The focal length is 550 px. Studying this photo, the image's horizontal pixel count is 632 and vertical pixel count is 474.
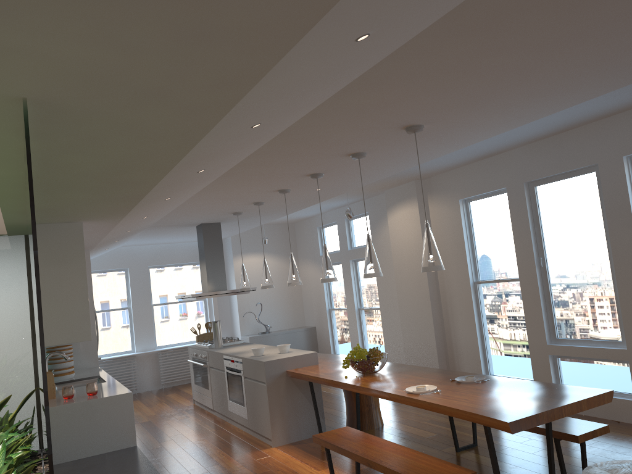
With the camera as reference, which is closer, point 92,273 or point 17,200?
point 17,200

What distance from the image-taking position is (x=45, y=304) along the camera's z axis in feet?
14.3

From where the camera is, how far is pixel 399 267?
7489mm

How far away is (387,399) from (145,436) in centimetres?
361

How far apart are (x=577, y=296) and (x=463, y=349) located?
1.72 m

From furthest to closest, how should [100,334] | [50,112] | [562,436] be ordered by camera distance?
[100,334], [562,436], [50,112]

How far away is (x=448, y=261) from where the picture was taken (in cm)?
679

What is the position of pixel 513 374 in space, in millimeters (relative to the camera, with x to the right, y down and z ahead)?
(2193, 1527, 6087)

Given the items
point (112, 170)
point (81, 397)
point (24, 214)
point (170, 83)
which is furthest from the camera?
point (81, 397)

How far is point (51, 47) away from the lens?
1486 mm

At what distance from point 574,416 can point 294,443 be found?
270cm

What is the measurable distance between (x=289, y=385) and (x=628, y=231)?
343cm

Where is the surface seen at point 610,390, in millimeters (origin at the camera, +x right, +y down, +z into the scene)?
(1772, 928, 3298)

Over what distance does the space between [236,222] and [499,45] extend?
19.0ft

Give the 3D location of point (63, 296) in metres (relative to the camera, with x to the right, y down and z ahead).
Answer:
(-2.04, 0.48, 4.43)

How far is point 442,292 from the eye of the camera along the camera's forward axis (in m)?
6.92

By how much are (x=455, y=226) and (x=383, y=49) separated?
4633 millimetres

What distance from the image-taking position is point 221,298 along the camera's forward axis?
33.4ft

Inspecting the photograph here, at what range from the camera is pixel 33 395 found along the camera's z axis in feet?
15.8

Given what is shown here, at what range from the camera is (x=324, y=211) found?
9.22 m

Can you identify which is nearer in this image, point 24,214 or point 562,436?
point 562,436

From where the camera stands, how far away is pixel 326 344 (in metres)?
9.72
